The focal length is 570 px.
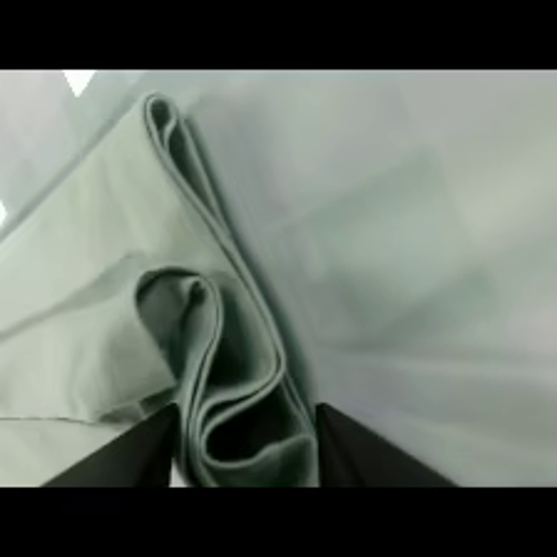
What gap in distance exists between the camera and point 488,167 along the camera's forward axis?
132 mm

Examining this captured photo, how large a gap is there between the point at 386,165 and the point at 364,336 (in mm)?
53

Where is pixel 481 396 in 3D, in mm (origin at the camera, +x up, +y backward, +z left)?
(-24, -155, -65)

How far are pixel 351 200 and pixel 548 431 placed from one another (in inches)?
3.10

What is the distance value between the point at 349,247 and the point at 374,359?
0.118ft

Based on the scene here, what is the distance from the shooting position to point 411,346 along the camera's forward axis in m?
0.165

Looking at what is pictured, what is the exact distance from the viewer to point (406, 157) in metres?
0.144

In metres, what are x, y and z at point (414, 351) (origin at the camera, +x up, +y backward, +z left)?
(-0.012, -0.164, -0.050)

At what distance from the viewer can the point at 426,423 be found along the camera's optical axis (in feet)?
0.557

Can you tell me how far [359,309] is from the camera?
173 mm

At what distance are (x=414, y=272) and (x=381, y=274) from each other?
0.034 ft

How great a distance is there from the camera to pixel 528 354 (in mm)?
142

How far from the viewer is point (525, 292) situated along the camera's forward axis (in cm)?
13.6

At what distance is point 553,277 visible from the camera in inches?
5.15

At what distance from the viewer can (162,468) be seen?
172mm

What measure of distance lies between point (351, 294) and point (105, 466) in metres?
0.086

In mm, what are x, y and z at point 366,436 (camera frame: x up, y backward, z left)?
(-36, -163, -36)

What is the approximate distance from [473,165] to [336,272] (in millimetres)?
52

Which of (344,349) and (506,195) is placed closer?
(506,195)

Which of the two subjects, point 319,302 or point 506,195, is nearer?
point 506,195
